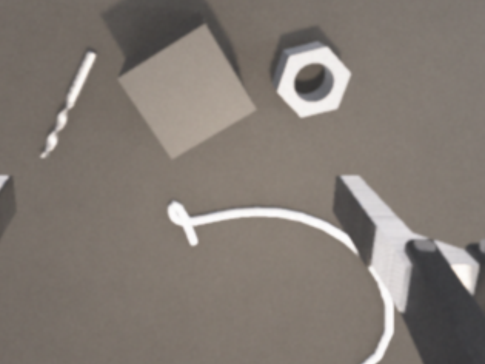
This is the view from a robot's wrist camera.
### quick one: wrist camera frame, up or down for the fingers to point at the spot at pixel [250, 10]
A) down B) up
B) up

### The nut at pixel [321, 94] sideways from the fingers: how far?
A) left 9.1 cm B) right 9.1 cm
B) right 9.1 cm

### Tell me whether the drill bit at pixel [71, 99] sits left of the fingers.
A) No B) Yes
B) Yes

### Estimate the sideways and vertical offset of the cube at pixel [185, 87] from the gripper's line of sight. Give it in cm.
right 0.6 cm, then up 0.2 cm

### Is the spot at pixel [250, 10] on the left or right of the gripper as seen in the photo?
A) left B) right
B) right

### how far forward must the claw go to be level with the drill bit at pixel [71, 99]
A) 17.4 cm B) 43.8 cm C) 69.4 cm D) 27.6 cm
A) 17.4 cm

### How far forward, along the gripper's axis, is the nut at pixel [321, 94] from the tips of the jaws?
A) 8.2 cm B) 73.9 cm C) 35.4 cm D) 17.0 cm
D) 17.0 cm

